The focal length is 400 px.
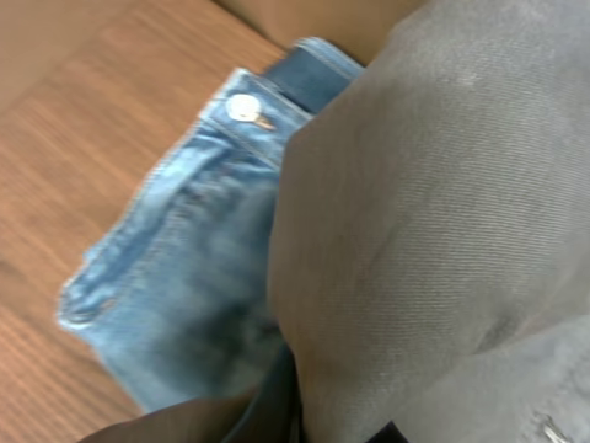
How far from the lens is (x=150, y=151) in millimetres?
320

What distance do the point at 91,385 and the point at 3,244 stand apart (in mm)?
126

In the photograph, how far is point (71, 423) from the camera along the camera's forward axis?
0.262m

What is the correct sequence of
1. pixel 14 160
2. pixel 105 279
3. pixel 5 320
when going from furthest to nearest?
pixel 14 160, pixel 5 320, pixel 105 279

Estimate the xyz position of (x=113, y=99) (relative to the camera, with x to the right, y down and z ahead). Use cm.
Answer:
(-15.0, -10.1, 33.9)

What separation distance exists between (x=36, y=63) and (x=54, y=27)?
0.108 ft

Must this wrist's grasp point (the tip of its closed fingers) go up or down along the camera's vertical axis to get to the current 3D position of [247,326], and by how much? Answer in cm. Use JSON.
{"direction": "down", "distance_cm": 2.9}

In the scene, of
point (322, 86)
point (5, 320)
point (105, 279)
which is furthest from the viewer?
point (5, 320)

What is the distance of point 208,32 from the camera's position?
355 millimetres

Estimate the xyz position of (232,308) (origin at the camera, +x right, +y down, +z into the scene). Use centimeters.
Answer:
(-3.7, 5.1, 24.0)

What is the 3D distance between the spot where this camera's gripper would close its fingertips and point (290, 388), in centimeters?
2.6

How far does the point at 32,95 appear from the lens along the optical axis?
0.345 metres

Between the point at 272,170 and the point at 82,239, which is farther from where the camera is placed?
the point at 82,239

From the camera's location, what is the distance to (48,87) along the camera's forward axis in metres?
0.346

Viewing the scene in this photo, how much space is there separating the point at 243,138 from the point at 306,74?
62 mm

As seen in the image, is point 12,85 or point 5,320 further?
point 12,85

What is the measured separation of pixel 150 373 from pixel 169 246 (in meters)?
0.072

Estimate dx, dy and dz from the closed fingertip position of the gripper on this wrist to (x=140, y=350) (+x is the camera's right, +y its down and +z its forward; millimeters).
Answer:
(-92, 39, 135)

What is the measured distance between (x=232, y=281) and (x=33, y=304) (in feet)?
0.507

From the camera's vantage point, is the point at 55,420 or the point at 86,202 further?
the point at 86,202

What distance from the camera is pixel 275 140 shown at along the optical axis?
253mm

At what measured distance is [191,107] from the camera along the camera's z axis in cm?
33.1

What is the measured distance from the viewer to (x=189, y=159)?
24.2 centimetres

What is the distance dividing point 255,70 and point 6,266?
0.785 ft

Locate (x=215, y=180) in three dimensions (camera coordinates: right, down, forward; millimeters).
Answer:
(-47, -25, 244)

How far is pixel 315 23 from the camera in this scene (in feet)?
0.935

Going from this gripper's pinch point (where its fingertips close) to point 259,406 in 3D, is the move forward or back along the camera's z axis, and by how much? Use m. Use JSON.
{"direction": "back", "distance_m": 0.031}
